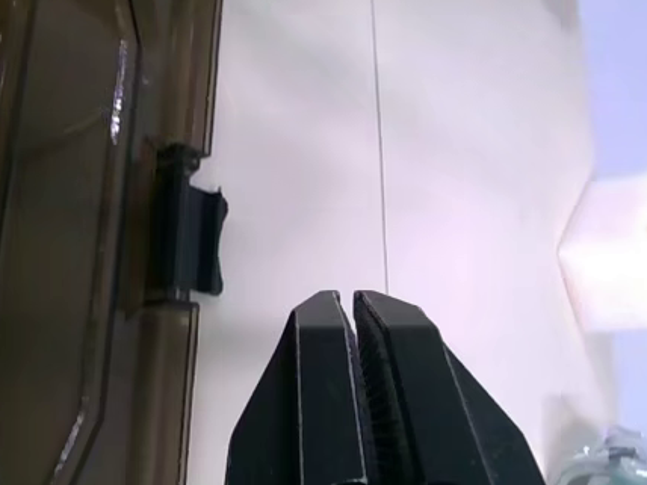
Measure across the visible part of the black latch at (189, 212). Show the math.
Physical size: about 4.8 cm
Edge pixels: (185, 297), (193, 149)
Size in the image = sqrt((193 - 185)^2 + (297 - 149)^2) = 148 px
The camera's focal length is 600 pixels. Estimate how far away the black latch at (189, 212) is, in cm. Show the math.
Depth = focal length * physical size / size in the image = 600 * 4.8 / 148 = 19.5 cm
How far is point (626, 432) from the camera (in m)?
0.424
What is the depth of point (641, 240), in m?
0.452
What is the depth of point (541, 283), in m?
0.479
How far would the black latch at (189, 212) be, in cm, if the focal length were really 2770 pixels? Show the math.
Depth = focal length * physical size / size in the image = 2770 * 4.8 / 148 = 89.8 cm
